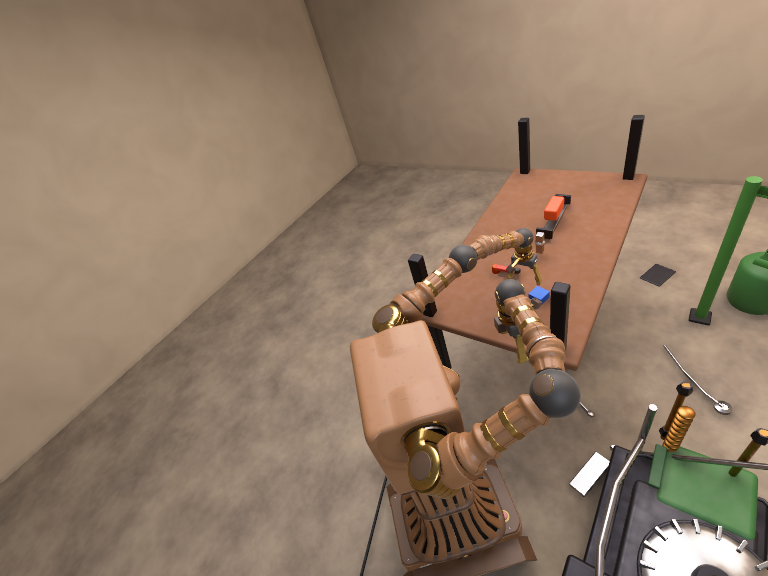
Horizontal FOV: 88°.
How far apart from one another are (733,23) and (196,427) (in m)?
4.289

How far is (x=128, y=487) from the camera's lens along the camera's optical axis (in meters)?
2.482

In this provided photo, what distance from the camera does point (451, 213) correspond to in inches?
146.20

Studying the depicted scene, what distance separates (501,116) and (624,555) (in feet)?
11.007

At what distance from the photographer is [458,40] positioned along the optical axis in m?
3.369

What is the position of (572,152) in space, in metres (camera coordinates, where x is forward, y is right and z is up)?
(3.488, 1.665, 1.197)

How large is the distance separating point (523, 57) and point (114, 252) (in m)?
3.575

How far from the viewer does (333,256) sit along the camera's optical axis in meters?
3.717

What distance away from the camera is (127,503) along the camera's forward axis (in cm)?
240.2

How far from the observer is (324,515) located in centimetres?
204.6

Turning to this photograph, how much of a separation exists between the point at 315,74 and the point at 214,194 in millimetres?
1754

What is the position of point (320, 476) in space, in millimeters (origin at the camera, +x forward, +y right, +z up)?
(2202, -354, -1051)

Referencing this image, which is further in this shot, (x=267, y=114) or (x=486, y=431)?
(x=267, y=114)

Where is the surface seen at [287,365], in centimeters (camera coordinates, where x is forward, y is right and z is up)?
(287.2, -70.2, -56.3)

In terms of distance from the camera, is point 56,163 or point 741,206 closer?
point 741,206

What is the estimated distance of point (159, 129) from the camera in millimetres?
3109

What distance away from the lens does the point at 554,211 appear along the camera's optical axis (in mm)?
1857

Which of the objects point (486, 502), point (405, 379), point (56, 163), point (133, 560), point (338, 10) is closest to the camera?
point (405, 379)

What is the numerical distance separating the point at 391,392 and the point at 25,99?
10.010 ft

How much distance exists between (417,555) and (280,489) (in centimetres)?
93.0

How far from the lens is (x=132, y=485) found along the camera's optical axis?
2485 millimetres

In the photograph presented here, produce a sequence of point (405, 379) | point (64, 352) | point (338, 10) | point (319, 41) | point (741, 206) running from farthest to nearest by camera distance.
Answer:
point (319, 41), point (338, 10), point (64, 352), point (741, 206), point (405, 379)

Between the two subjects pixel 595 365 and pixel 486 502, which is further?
pixel 595 365
